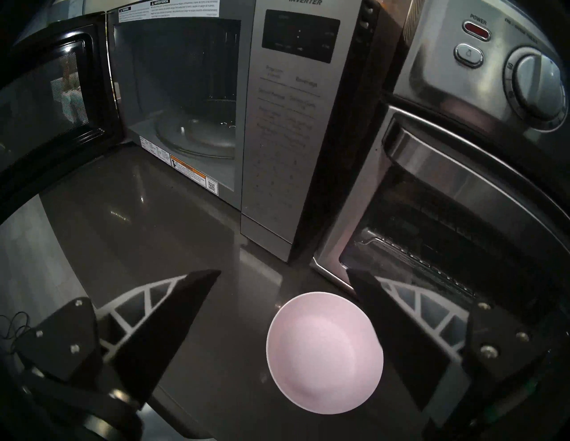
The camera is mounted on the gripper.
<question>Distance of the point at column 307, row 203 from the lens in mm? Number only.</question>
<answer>226</answer>
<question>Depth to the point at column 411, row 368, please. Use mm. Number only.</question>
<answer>63</answer>
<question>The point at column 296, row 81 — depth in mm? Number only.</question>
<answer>163</answer>
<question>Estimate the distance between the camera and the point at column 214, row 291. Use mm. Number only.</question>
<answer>272</answer>
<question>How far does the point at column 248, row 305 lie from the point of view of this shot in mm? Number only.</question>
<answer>265</answer>
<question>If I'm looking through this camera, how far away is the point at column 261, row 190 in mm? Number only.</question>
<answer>249</answer>
